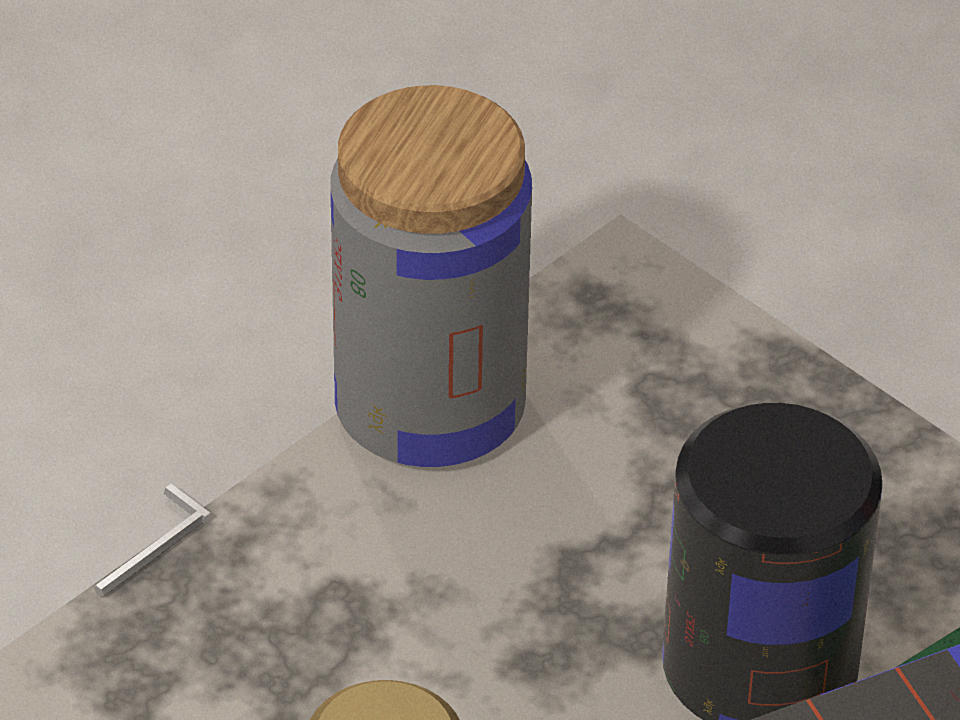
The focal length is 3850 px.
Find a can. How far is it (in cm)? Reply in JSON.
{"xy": [768, 560], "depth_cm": 135.3}
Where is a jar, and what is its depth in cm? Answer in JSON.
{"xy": [430, 275], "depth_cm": 143.9}
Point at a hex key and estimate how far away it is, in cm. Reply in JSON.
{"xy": [161, 543], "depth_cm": 148.5}
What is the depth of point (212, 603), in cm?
147.0
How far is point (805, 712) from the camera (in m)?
1.176
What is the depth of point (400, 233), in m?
1.431
